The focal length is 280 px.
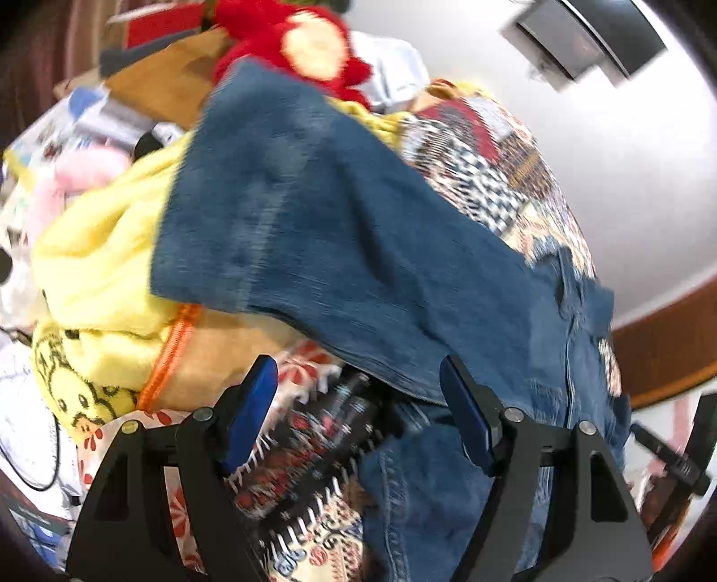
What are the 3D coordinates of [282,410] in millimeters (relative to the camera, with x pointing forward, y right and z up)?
(144, -45, -71)

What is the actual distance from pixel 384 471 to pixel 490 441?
0.376 ft

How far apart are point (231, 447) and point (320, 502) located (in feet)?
0.431

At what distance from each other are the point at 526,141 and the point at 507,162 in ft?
0.573

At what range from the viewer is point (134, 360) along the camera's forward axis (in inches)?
4.30

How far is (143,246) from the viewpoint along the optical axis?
103 mm

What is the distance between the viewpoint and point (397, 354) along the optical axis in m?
0.150

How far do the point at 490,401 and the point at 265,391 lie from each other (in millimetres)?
79

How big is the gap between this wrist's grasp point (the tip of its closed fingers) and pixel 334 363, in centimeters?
3.5

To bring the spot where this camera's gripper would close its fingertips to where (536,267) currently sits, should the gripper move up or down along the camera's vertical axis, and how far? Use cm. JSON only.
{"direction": "up", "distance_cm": 6.4}

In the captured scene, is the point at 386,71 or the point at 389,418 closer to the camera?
the point at 389,418

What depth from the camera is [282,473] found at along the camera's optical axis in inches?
4.79

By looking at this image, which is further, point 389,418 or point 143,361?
point 389,418

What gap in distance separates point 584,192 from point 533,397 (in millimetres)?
1609

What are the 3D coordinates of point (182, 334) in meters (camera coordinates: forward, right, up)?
(0.121, -0.093, -0.024)

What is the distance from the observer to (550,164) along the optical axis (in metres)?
1.150

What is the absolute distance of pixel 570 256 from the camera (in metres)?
0.323

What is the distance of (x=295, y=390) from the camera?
0.151m

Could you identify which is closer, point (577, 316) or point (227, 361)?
point (227, 361)

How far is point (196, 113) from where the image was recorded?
0.257 metres

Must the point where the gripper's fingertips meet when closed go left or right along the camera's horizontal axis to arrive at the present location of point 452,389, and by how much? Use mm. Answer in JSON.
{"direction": "right", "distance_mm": 35}

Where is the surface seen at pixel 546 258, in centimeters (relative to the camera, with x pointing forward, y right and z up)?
(33.9, 27.8, 4.4)

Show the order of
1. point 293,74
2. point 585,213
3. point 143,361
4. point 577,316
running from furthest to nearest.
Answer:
point 585,213
point 577,316
point 293,74
point 143,361

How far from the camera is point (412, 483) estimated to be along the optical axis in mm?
140

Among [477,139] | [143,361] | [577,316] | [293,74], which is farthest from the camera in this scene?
[477,139]

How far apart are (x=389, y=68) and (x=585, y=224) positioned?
5.021ft

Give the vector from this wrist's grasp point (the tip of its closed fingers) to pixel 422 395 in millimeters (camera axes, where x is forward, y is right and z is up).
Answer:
(28, 39, -32)
